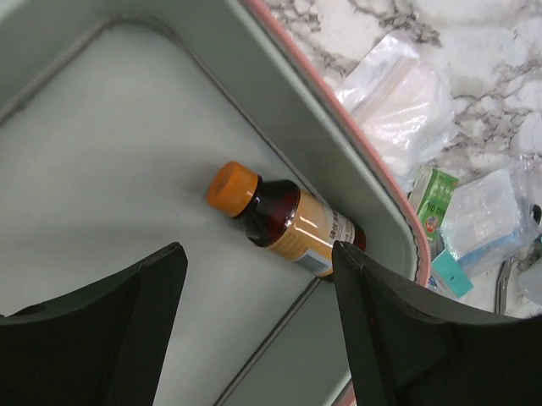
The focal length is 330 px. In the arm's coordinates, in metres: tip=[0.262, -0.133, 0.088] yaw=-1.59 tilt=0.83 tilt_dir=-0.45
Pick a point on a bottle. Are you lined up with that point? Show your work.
Bottle: pixel (284, 220)
Where the gripper would land if it went straight down: (212, 221)
Offset right in the picture ≈ 0.027 m
Offset up in the picture ≈ 0.007 m
Picture right, in the arm's axes = (cos(yaw), sin(yaw)) = (cos(-1.59), sin(-1.59)) = (-0.019, -1.000)
Picture up, in the arm's axes = (-sin(yaw), cos(yaw)) = (1.000, -0.019)
Move = offset right × picture right + offset up × picture up = 0.027 × (-0.019, -1.000) + 0.007 × (1.000, -0.019) = (0.006, -0.027) m
Target = tip + move = (0.262, -0.133) + (0.006, -0.027) = (0.268, -0.160) m
Length of the move = √(0.006² + (-0.027)²) = 0.028 m
Lined up (within 0.02 m)? 0.028 ≥ 0.02, so no
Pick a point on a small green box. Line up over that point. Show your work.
Small green box: pixel (429, 198)
Where the gripper would land if it went straight down: (212, 221)
Offset right in the picture ≈ 0.176 m
Offset up in the picture ≈ 0.008 m
Picture right, in the arm's axes = (cos(yaw), sin(yaw)) = (cos(-1.59), sin(-1.59)) = (-0.019, -1.000)
Picture up, in the arm's axes = (-sin(yaw), cos(yaw)) = (1.000, -0.019)
Move = offset right × picture right + offset up × picture up = 0.176 × (-0.019, -1.000) + 0.008 × (1.000, -0.019) = (0.005, -0.176) m
Target = tip + move = (0.262, -0.133) + (0.005, -0.176) = (0.267, -0.309) m
Length of the move = √(0.005² + (-0.176)²) = 0.176 m
Lined up before the move (within 0.02 m)? 0.176 ≥ 0.02, so no
